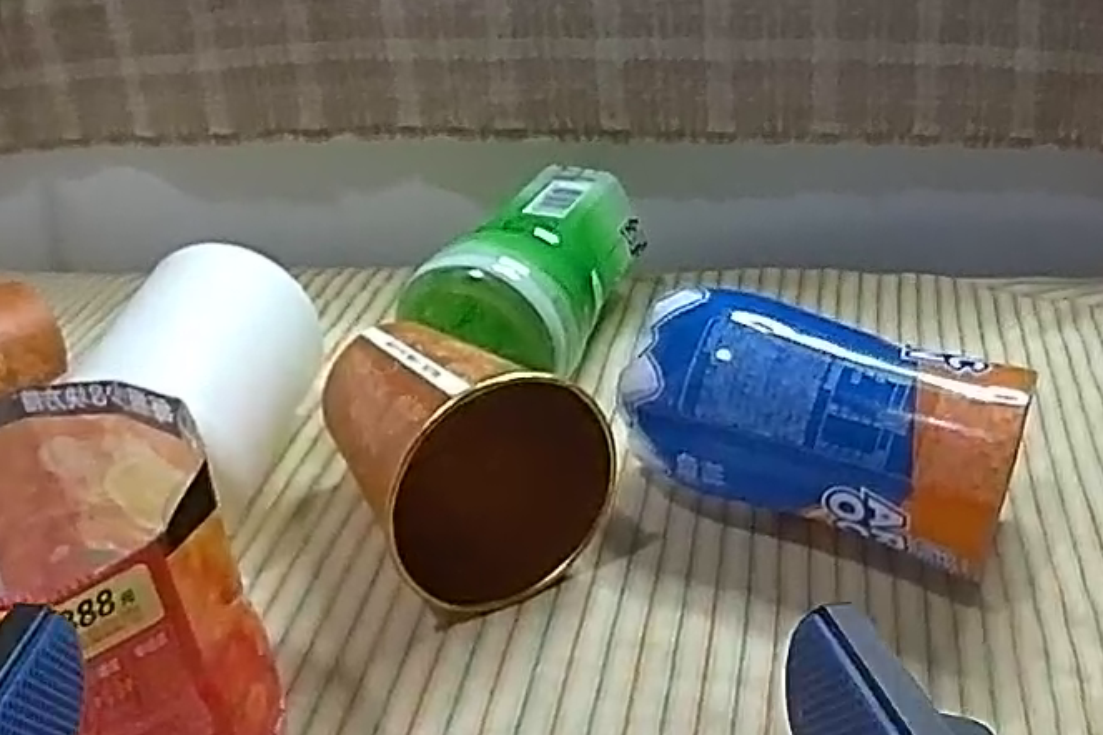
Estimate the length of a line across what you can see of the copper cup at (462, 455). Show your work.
Physical span: about 6.6 cm
Opposite edges: (370, 501), (585, 394)
Apparent span = sqrt((585 - 370)^2 + (501 - 394)^2) = 240 px
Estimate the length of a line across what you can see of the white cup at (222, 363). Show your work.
Physical span: about 6.8 cm
Opposite edges: (138, 292), (295, 424)
Apparent span = sqrt((295 - 138)^2 + (424 - 292)^2) = 205 px
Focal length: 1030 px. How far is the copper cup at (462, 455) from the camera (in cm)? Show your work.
Distance from the camera = focal length * physical span / apparent span = 1030 * 6.6 / 240 = 28.3 cm
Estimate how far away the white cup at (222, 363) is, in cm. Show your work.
Distance from the camera = focal length * physical span / apparent span = 1030 * 6.8 / 205 = 34.2 cm
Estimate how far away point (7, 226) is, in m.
0.56
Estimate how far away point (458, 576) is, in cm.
29.1
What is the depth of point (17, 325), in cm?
37.8
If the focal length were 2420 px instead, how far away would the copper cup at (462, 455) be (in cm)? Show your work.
Distance from the camera = focal length * physical span / apparent span = 2420 * 6.6 / 240 = 66.5 cm
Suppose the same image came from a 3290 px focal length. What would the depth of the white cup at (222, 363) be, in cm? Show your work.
Distance from the camera = focal length * physical span / apparent span = 3290 * 6.8 / 205 = 109.1 cm
